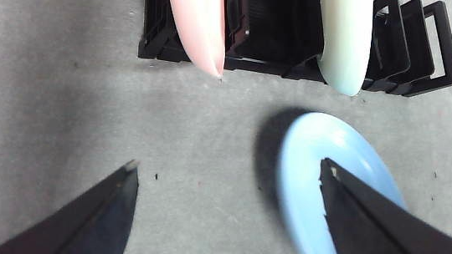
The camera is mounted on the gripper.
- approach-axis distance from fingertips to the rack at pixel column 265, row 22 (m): 0.344
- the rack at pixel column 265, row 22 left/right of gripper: right
